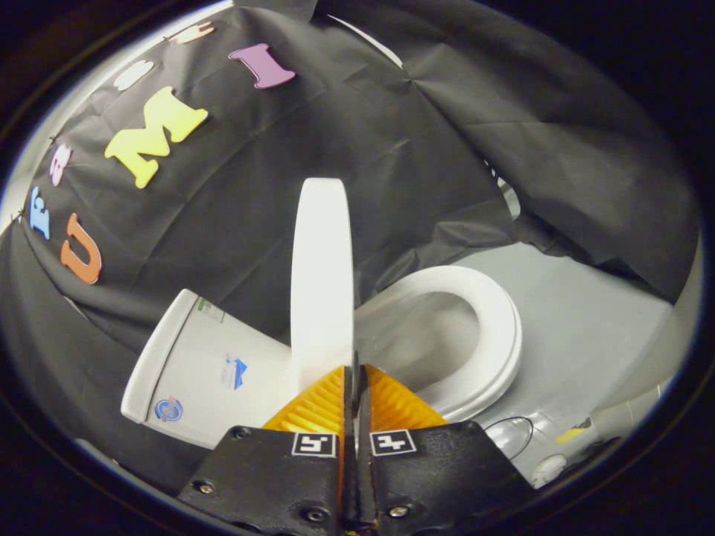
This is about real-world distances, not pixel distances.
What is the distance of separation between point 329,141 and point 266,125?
25.1cm

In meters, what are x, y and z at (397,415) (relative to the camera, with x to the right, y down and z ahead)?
(0.017, 0.071, 0.082)

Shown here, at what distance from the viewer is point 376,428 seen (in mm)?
72

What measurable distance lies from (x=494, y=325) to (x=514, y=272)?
59.7 centimetres

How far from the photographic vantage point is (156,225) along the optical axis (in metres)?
0.645

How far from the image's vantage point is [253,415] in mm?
316

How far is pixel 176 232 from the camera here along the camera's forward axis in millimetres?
704

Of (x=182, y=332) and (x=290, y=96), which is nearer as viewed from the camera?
(x=182, y=332)

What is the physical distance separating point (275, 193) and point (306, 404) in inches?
33.94

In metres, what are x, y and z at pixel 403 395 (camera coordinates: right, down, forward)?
(0.022, 0.070, 0.098)

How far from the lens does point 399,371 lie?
0.470 m

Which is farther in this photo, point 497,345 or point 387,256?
point 387,256

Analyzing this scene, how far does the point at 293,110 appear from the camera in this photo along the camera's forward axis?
0.652m

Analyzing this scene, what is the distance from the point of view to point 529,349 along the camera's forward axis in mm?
490

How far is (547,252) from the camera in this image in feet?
2.339

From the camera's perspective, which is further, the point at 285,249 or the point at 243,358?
the point at 285,249

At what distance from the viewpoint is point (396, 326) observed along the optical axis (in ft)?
1.574

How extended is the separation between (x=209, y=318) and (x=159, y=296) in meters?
0.636

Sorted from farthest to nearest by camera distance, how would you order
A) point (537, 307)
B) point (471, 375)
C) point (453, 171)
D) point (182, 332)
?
point (453, 171)
point (537, 307)
point (182, 332)
point (471, 375)

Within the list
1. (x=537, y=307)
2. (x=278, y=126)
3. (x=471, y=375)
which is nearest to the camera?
(x=471, y=375)

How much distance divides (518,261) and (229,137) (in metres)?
1.192

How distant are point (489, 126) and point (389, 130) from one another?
40.4cm

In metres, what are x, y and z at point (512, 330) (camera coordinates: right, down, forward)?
(0.222, 0.101, 0.278)
